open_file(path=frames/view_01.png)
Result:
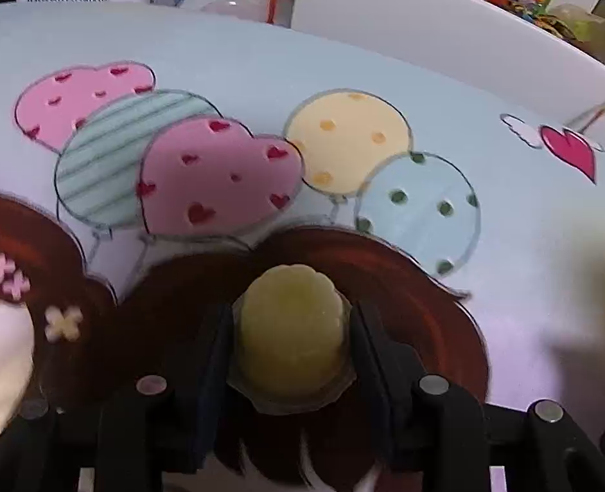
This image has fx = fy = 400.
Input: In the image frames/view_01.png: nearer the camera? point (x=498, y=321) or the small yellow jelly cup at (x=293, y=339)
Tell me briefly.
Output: I'd say the small yellow jelly cup at (x=293, y=339).
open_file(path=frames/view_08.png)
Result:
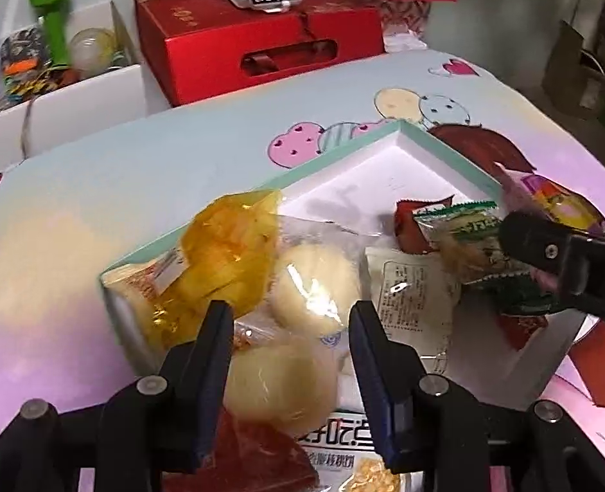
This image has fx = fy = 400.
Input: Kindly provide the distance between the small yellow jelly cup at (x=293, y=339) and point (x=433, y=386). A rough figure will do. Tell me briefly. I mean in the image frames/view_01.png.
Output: Around 4 cm, point to point.
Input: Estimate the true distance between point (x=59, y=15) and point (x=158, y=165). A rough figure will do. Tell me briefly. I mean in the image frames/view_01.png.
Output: Around 15 cm.
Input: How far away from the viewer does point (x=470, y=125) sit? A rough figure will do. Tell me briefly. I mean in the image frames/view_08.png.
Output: The camera is 38 cm from point (x=470, y=125).
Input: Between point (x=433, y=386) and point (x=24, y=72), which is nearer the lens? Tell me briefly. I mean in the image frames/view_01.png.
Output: The closer one is point (x=433, y=386).
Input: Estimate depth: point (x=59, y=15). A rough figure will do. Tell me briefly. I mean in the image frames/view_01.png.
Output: 18 cm.
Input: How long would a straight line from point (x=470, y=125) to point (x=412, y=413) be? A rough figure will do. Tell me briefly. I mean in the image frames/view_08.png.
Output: roughly 38 cm
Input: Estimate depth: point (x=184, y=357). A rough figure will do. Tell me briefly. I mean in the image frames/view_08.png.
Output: Depth: 9 cm.
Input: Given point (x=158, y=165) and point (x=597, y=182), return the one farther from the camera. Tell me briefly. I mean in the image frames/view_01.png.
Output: I think point (x=597, y=182).
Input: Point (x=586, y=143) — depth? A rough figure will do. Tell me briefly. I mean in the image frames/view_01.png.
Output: That's 22 cm.
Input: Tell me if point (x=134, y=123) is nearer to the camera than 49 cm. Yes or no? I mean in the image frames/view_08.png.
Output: yes
